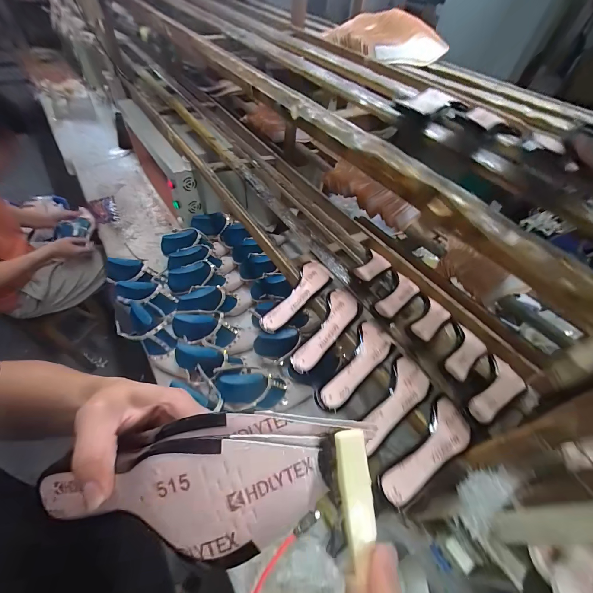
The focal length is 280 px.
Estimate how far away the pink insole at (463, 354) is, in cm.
50.3
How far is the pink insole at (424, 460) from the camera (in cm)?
41.9
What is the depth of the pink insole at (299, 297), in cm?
57.3
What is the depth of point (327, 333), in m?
0.52
